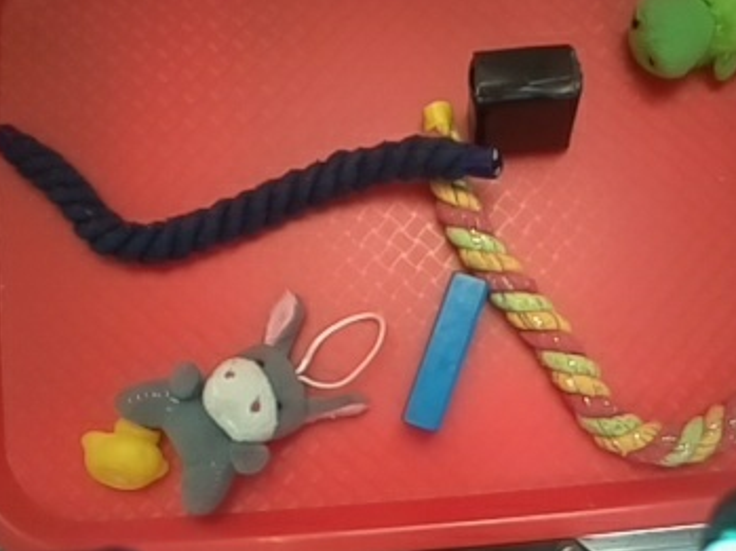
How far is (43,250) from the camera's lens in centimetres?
31.6

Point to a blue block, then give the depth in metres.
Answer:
(443, 355), 0.274 metres

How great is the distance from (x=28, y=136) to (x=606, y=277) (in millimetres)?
258

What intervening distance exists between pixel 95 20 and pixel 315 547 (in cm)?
25.0

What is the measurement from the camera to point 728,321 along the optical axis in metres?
0.283

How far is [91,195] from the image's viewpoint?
311 mm

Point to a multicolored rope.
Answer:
(589, 378)

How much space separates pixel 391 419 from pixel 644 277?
124 mm

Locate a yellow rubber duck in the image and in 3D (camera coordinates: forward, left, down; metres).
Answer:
[127,452], at (0.282, 0.097, 0.070)

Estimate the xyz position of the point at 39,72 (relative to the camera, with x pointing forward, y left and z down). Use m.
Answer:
(0.328, 0.147, -0.090)

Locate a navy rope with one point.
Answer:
(216, 222)

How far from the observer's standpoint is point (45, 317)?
0.311 m

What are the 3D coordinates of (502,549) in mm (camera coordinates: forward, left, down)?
(263, -52, 108)

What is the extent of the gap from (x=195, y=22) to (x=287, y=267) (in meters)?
0.118

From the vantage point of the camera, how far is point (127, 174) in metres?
0.316

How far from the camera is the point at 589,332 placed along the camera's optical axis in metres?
0.287

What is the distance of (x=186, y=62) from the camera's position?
1.055 feet

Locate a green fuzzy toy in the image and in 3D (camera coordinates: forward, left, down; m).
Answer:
(709, 17), at (0.285, -0.143, -0.110)

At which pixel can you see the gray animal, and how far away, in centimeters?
(235, 404), 27.0 centimeters

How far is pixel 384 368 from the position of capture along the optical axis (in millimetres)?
293
